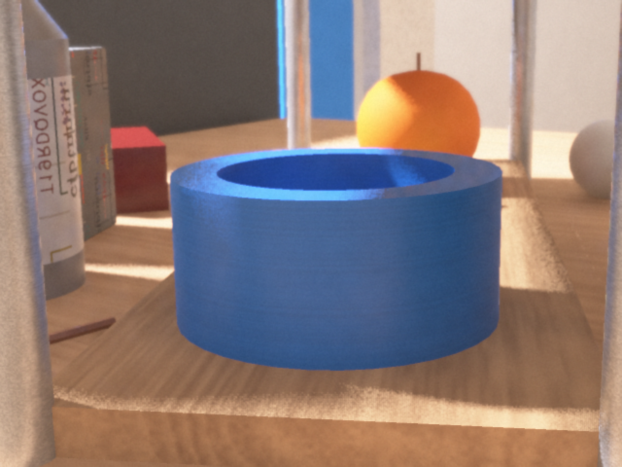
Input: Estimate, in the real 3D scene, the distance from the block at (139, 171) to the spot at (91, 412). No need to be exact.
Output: Around 33 centimeters
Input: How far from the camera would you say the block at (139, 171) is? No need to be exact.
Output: Around 55 centimeters
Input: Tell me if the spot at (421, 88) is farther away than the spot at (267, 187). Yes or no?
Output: Yes
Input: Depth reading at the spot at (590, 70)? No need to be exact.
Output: Around 454 centimeters
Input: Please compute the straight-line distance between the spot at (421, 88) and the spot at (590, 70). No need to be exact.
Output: Around 427 centimeters
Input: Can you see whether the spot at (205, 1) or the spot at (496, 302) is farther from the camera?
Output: The spot at (205, 1)
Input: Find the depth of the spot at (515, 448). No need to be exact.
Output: Around 23 centimeters
